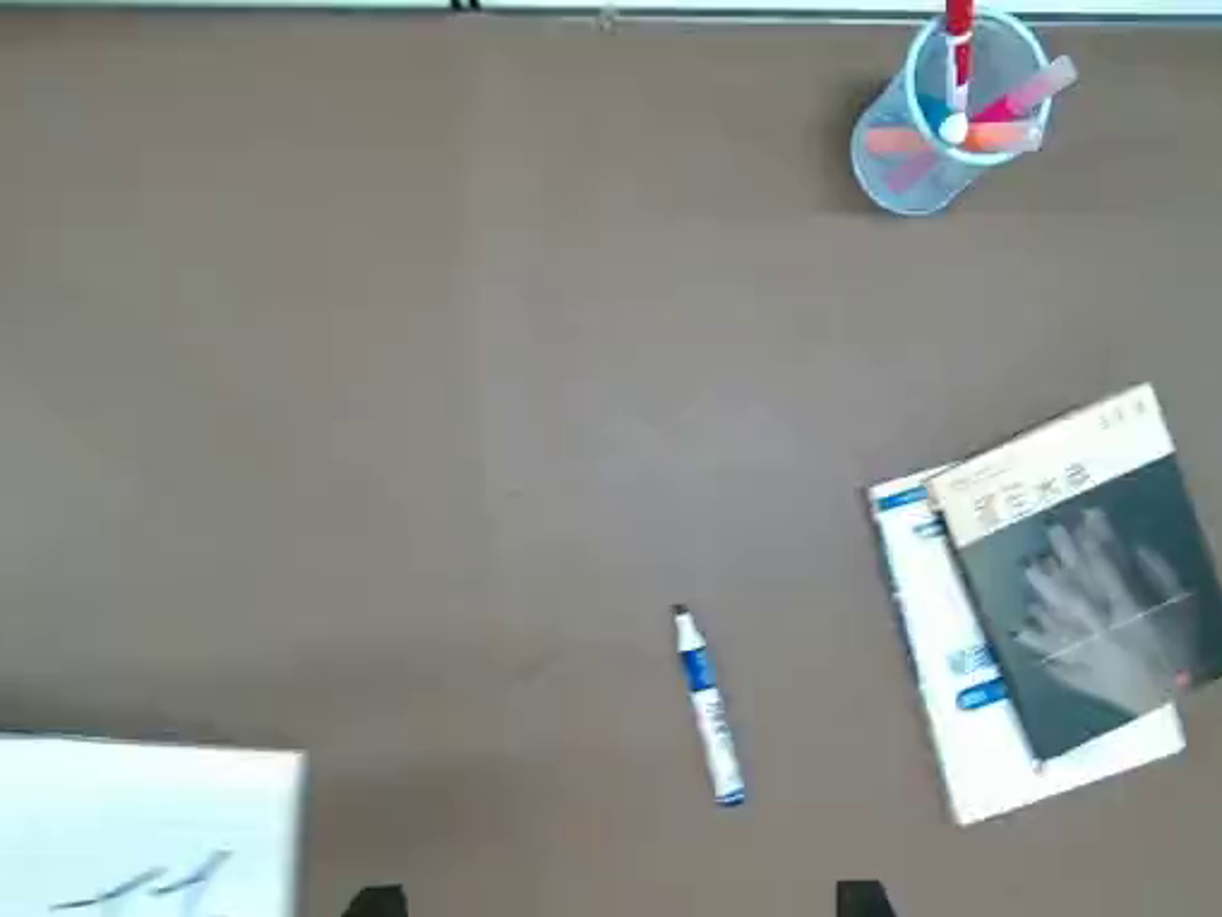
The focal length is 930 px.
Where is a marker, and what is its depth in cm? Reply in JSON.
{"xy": [721, 764], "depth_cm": 61.6}
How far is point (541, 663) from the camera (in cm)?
60.1
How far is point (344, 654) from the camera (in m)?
0.58
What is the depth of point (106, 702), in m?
0.57
